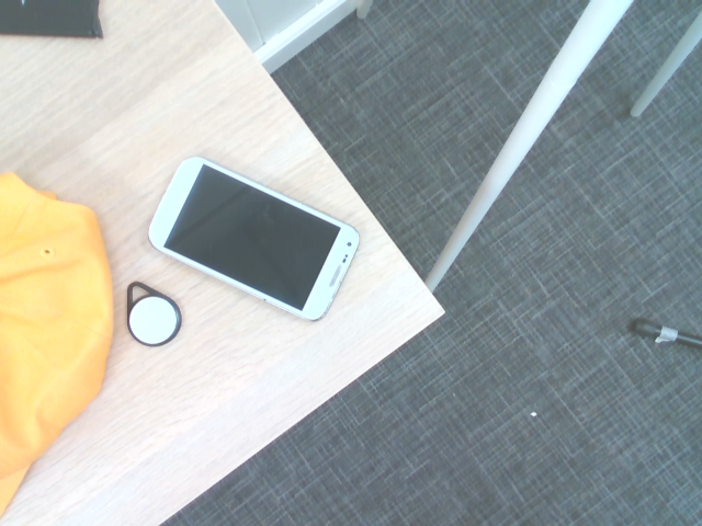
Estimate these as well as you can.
(1) how long is the white phone located at column 252, row 239
(A) 0.200 m (B) 0.133 m
Solution: B
(2) What gripper opening do I need for the white phone located at column 252, row 239?
(A) 0.131 m (B) 0.069 m
Solution: B
(3) will need to grip the round key fob located at column 153, row 318, how wide is it
(A) 0.011 m (B) 0.035 m (C) 0.020 m
Solution: B
(4) Estimate the camera's range to the round key fob located at column 153, row 318.
(A) 0.862 m (B) 0.446 m (C) 0.120 m (D) 0.231 m
Solution: B
(5) Could you figure out which of the white phone located at column 252, row 239 and the stand leg located at column 525, row 144 is farther away?
(A) the white phone (B) the stand leg
Solution: B
